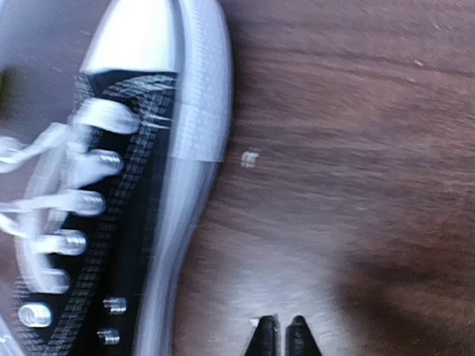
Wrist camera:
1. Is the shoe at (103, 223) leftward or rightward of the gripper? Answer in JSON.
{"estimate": "left"}
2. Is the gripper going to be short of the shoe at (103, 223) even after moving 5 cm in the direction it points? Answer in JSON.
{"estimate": false}
